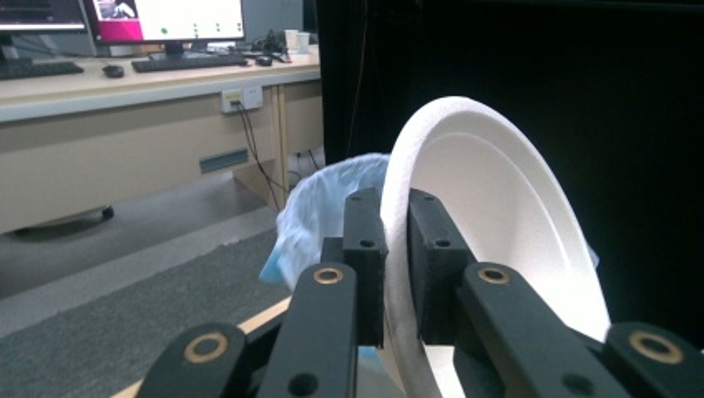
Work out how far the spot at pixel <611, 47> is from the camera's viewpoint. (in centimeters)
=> Roughly 91.2 cm from the viewpoint.
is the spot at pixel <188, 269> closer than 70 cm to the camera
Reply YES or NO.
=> NO
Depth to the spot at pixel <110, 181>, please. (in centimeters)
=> The spot at pixel <110, 181> sits about 129.2 cm away.
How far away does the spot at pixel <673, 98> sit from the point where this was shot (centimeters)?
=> The spot at pixel <673, 98> sits about 86.2 cm away.
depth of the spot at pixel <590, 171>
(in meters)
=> The depth is 1.050 m.
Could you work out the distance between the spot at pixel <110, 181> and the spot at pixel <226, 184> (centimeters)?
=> The distance is about 87.4 cm.
